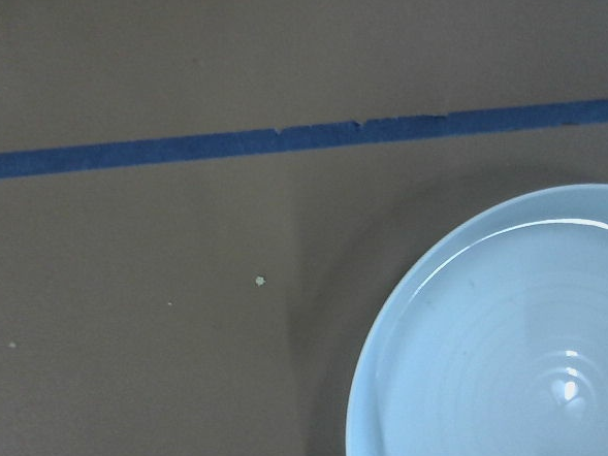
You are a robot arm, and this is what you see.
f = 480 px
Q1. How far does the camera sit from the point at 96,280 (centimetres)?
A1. 18.6 centimetres

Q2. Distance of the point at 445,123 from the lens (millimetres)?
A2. 195 millimetres

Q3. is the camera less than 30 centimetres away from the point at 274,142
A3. yes

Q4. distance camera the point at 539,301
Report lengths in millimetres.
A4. 193 millimetres

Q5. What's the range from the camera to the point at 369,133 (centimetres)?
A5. 19.2 centimetres

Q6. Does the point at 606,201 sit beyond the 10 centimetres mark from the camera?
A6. yes

